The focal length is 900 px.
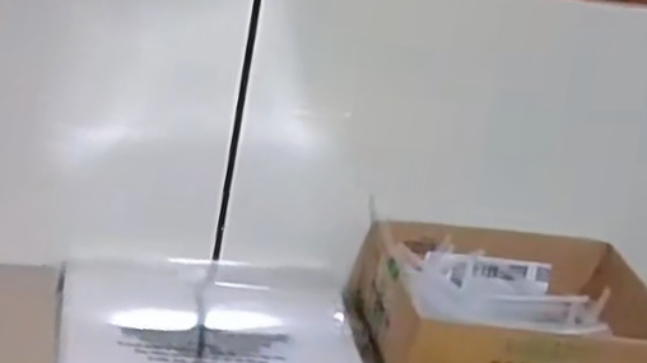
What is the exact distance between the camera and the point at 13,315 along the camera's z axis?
2.053ft

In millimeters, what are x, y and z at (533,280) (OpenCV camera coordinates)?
(154, 76, 709)

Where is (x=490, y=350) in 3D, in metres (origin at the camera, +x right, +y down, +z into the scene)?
(0.104, 0.108, 0.589)

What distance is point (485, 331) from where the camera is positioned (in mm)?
581

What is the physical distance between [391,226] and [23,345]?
28.5 cm

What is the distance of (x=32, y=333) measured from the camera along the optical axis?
63.2 centimetres

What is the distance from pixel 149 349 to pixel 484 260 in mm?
266

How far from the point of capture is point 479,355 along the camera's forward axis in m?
0.59

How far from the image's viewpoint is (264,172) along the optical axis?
0.78 metres

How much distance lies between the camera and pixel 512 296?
69.7 cm

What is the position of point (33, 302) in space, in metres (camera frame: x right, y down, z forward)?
(-0.213, 0.089, 0.634)

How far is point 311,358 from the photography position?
61.9cm

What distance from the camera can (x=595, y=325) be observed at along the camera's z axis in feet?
2.20

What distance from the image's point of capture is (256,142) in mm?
771
